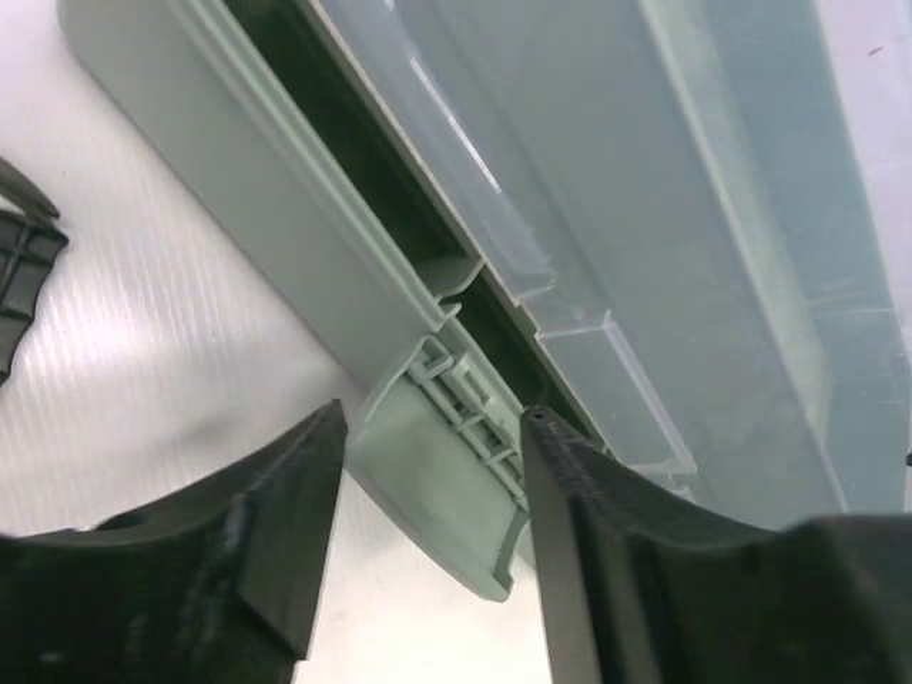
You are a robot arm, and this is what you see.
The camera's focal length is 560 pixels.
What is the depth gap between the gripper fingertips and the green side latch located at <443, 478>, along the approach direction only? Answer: 1.0 cm.
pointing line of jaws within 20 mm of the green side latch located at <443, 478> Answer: No.
